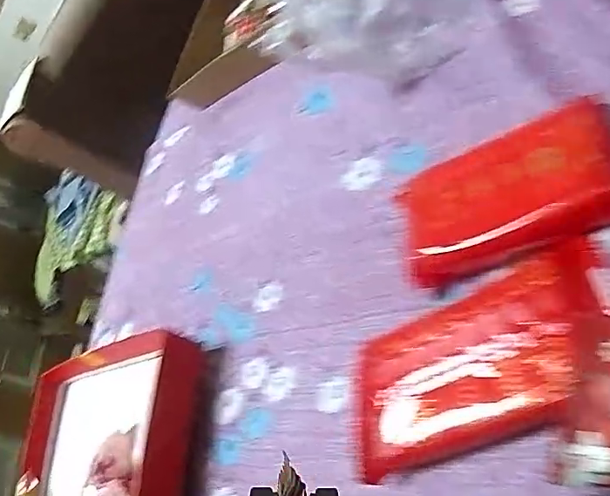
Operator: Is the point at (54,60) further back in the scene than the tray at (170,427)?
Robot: yes
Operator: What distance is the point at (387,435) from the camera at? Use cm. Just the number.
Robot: 19
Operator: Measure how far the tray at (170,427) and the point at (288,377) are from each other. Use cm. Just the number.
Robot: 8
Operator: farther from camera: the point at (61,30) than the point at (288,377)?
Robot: yes
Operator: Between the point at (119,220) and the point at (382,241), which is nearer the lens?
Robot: point at (382,241)
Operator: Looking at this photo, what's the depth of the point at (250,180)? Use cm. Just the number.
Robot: 39
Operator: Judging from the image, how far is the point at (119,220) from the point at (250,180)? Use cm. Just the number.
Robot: 156
